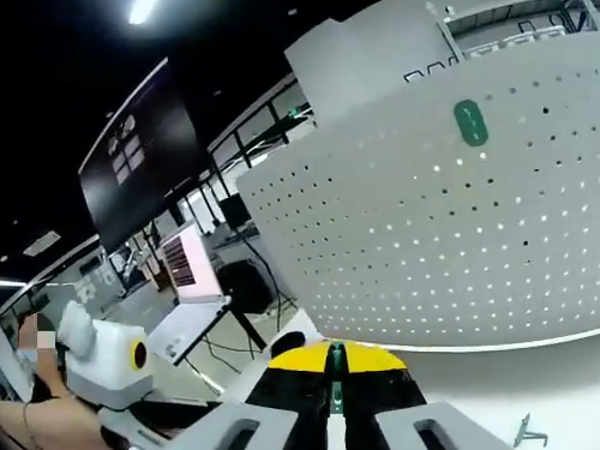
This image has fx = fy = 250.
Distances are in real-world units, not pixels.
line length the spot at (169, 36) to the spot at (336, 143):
245.5 cm
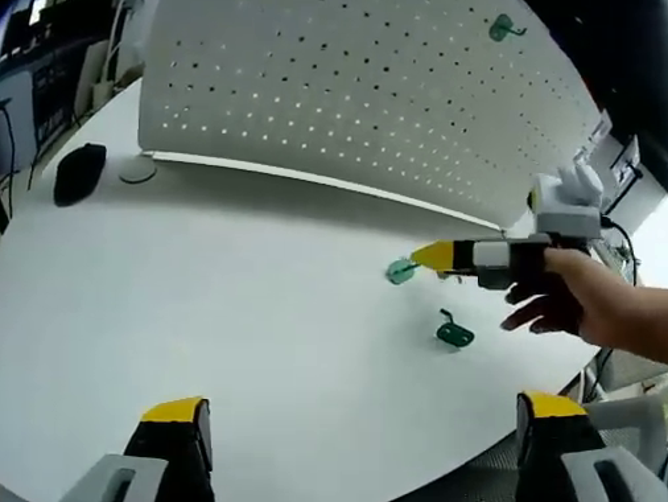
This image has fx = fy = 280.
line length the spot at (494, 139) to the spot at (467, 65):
14.1 cm
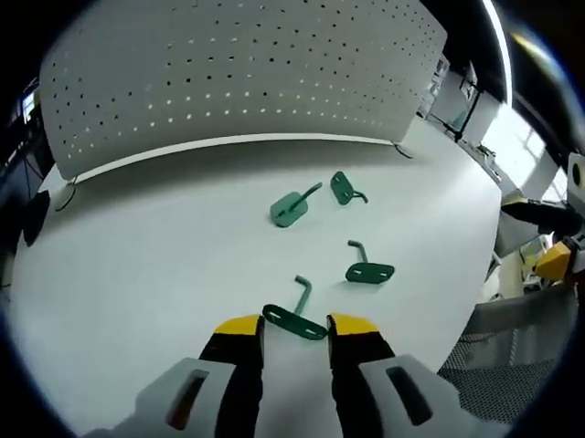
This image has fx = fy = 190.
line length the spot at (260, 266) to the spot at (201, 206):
8.6 cm
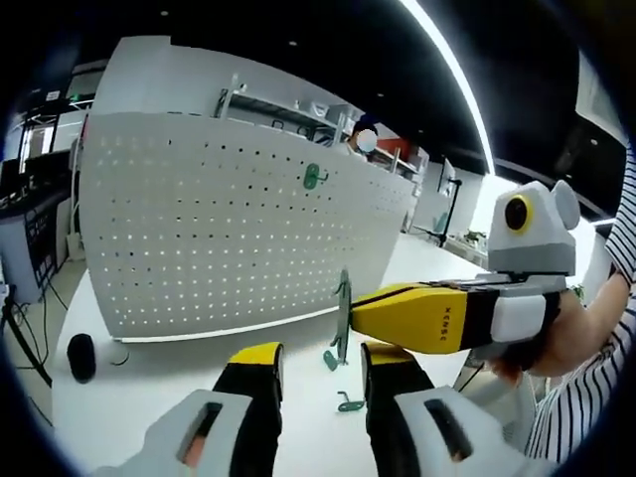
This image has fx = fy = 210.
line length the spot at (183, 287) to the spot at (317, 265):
26.7 cm
